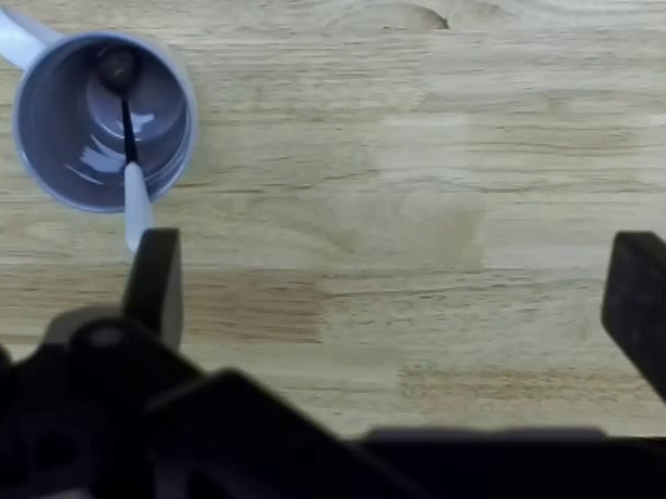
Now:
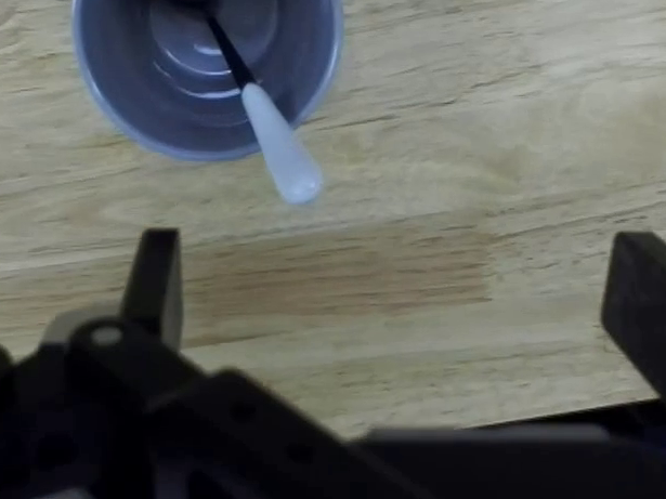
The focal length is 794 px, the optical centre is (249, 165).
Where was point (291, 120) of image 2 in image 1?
[152, 192]
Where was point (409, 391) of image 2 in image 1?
hidden
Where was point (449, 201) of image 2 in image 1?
[297, 262]
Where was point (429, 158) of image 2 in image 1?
[285, 227]
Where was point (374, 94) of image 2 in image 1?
[249, 172]
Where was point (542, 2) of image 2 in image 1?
[384, 124]
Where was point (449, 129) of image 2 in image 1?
[304, 207]
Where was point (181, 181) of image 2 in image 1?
[93, 214]
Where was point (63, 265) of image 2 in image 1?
out of view
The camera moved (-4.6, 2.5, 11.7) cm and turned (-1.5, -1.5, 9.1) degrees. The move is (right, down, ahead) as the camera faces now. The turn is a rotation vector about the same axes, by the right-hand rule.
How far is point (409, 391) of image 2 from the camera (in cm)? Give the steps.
Same point in image 1: hidden, so can't triangulate
Depth ≈ 41.8 cm
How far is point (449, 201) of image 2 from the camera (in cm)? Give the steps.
Same point in image 1: (297, 262)
Lens distortion: small
Without the rotation = (297, 262) rotated by (1.5, 1.5, -9.1) degrees = (331, 231)
Shift in x = 331 − 449 = -118 px
Pixels from centre = 331 − 249 = 82 px
Depth = (focal length × move right − pixels from centre × move ahead) ÷ shift = (794 × (-4.6) − 82 × 11.7) ÷ (-118) = (-3652.4 − 959.4) ÷ (-118) = -4611.8 ÷ (-118) = 39.1 cm
